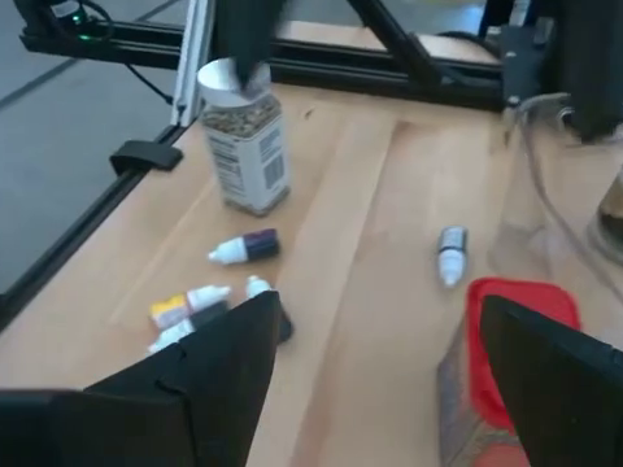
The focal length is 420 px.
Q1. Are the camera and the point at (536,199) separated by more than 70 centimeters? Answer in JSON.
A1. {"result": false}

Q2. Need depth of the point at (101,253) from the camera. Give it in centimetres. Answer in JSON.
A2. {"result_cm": 31.6}

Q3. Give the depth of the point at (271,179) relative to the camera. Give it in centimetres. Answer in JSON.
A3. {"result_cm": 32.1}

